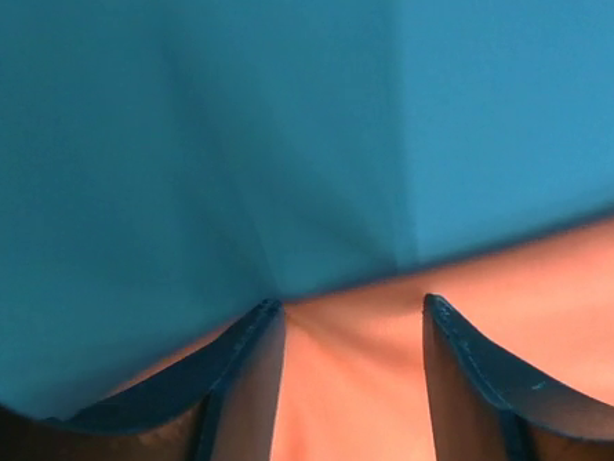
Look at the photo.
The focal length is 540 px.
How far does the spot at x=40, y=435 lie from the point of view of this shot? In centimetres, please.
4.3

How far does the spot at x=374, y=69 lie from the point of view of this shot? In centimetres, please.
12.4

How far does the spot at x=254, y=420 lie from the point of view of this shot? In centimetres, please.
11.1

How far does the spot at x=58, y=342 lie from the point of view of this shot? In centimetres, please.
14.2

How far does the spot at x=465, y=111 lie from the point of view of this shot? In centimetres, please.
13.3

How far does the spot at x=318, y=93 lie from the point of view of this shot? In centimetres, please.
12.4

How much distance lies between the spot at x=465, y=111 and the spot at x=40, y=435, point to point? In centimetres, please.
11.7

How far back from the lens is the spot at x=370, y=246? In centimetres, please.
14.5

